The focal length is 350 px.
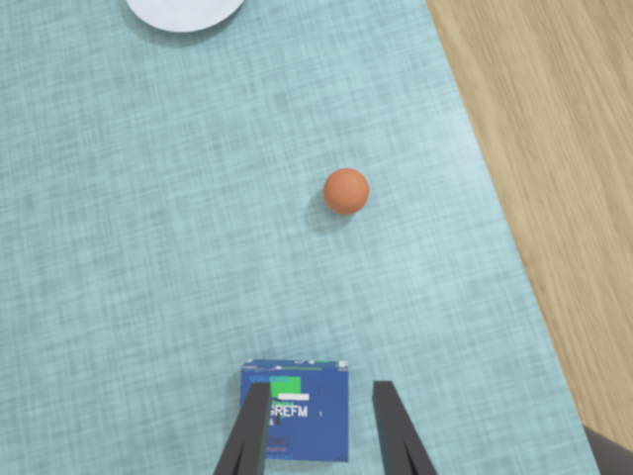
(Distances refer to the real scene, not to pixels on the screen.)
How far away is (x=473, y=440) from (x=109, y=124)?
0.468 m

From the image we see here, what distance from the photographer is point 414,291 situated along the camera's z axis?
12.75 inches

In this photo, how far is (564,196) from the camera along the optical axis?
107.5 centimetres

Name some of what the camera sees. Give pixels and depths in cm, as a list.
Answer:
- box [304,408]: 28.7 cm
- ball [346,191]: 29.7 cm

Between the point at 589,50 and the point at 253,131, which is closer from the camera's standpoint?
the point at 253,131

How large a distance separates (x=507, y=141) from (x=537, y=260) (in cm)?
38.9

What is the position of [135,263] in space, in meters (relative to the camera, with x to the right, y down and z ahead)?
(-0.179, 0.026, 0.342)

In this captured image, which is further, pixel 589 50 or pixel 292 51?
pixel 589 50

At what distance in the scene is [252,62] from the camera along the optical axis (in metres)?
0.365

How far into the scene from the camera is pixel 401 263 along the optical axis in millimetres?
328

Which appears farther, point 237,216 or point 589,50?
point 589,50

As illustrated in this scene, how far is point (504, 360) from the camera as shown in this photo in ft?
1.021

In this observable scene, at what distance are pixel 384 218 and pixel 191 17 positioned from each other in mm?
293

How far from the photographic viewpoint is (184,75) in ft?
1.206

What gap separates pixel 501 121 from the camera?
1.119 m

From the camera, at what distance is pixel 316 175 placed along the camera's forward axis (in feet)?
1.131

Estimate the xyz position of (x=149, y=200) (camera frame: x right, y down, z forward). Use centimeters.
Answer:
(-16.9, -3.8, 35.1)

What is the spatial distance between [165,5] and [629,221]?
4.339 feet
